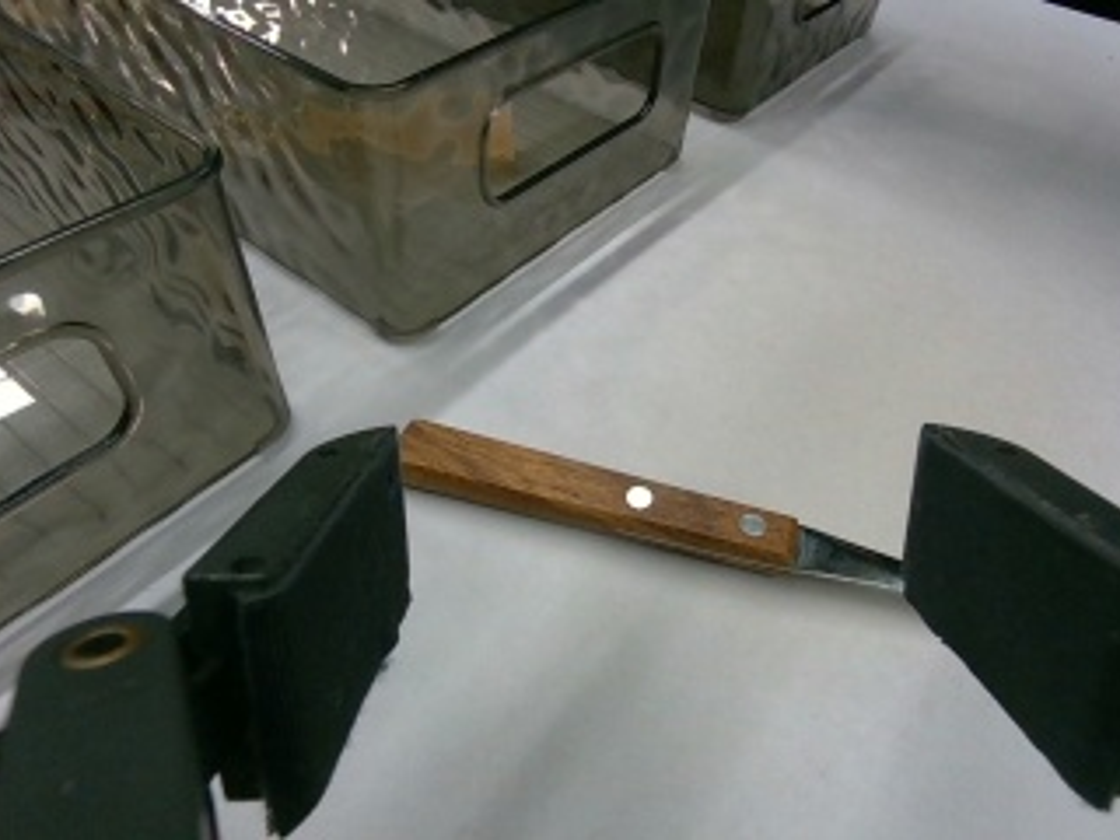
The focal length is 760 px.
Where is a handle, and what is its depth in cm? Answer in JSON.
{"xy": [460, 463], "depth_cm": 18.3}
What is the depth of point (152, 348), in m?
0.15
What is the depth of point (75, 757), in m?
0.05
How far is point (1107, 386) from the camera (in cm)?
23.7
